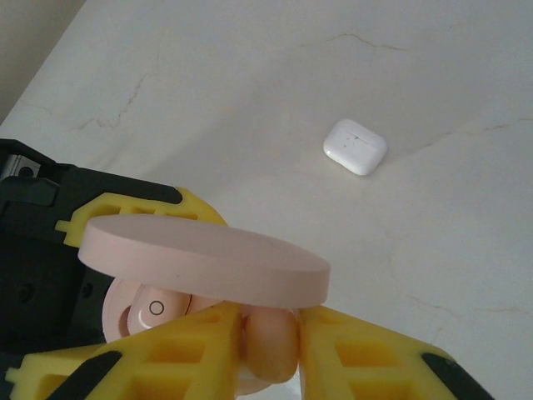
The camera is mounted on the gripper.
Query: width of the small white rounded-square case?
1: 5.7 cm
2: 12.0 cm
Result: 1
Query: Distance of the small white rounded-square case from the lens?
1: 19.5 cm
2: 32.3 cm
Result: 2
